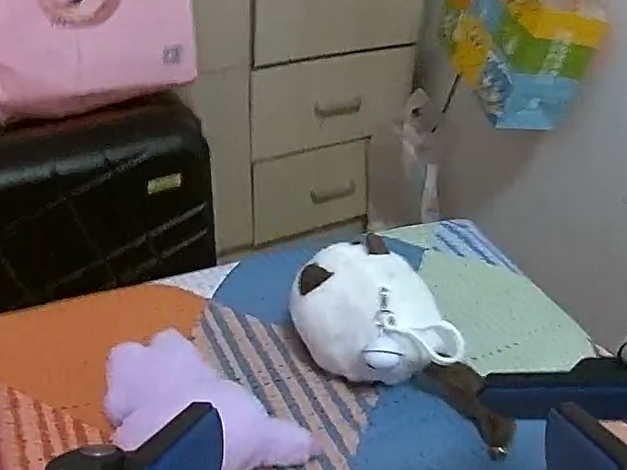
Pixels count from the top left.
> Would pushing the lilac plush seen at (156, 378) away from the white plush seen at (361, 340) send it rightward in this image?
no
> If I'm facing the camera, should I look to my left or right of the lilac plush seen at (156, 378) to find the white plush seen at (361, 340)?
left
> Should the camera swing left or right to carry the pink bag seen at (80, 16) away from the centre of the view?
right
